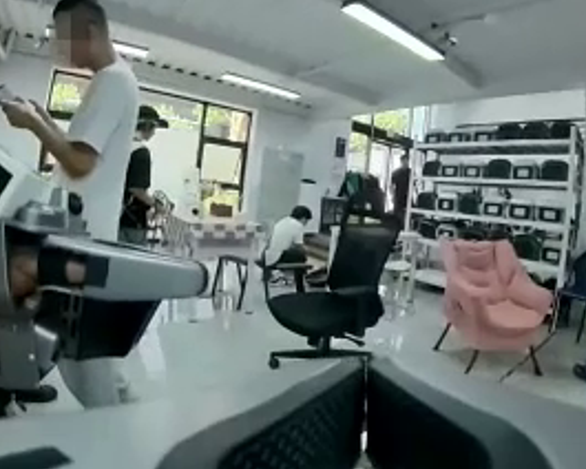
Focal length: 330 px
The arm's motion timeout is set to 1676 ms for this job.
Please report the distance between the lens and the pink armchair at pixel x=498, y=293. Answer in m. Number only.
2.13

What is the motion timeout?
The motion timeout is 1676 ms.

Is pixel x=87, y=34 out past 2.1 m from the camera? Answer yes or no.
No.

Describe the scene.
This is a bright indoor workspace with a black office chair in the middle and a pink armchair to the right. White shelves behind the armchair hold rows of dark items. Several people are around the room, including one in a white shirt standing at the left and another sitting or crouching farther back.

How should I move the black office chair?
Hold it by the backrest and roll it slowly on its casters, keeping clear of the people nearby.

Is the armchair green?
No, the armchair is pink.

